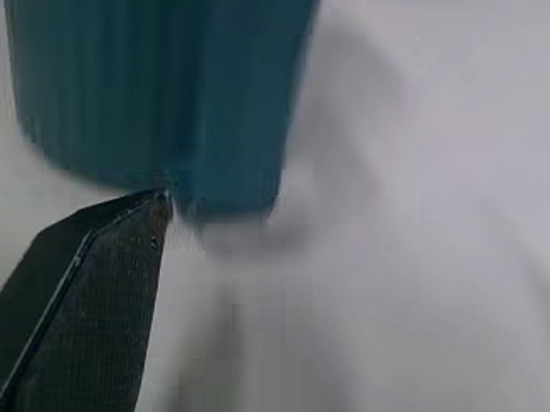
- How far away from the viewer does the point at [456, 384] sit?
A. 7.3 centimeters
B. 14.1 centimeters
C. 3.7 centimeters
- B.
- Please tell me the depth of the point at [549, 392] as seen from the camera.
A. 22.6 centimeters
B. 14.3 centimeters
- B.
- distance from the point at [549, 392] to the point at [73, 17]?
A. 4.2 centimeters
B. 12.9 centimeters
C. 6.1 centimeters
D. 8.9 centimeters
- B.
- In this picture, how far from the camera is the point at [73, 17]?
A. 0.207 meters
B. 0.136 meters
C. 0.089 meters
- B.
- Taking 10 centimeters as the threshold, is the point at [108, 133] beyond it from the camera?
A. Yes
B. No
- A.
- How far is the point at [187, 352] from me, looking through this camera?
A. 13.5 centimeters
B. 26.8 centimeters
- A.
